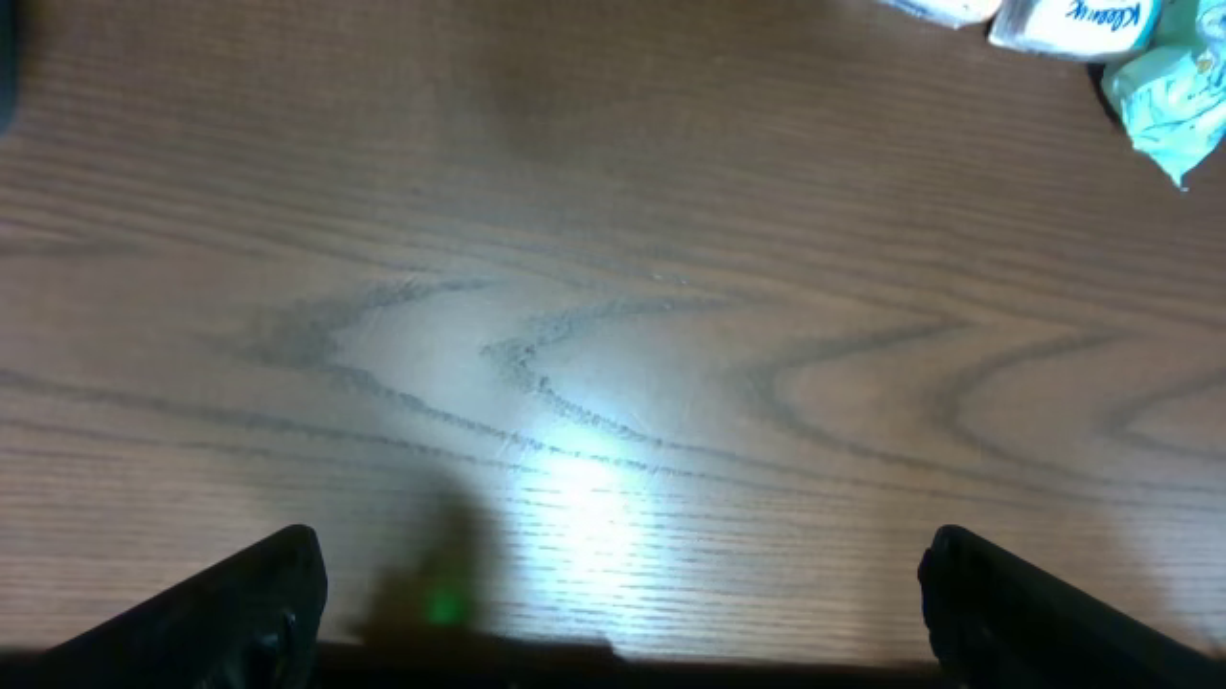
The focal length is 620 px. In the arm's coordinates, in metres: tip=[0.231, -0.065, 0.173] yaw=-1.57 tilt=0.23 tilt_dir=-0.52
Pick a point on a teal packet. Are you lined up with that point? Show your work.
Teal packet: pixel (1163, 88)
Spot straight below the gripper: (566, 314)
Gap right in the picture ≈ 0.231 m
Gap up in the picture ≈ 0.095 m
Picture right, in the arm's axes = (cos(yaw), sin(yaw)) = (cos(-1.57), sin(-1.57)) = (0.001, -1.000)
Picture up, in the arm's axes = (-sin(yaw), cos(yaw)) = (1.000, 0.001)
Move = gap right * picture right + gap up * picture up = 0.231 * (0.001, -1.000) + 0.095 * (1.000, 0.001) = (0.095, -0.231) m
Target = tip + move = (0.231, -0.065) + (0.095, -0.231) = (0.326, -0.296) m
Distance to move = sqrt(0.095^2 + (-0.231)^2) = 0.250 m
Lined up (within 0.02 m)? 0.250 >= 0.02, so no
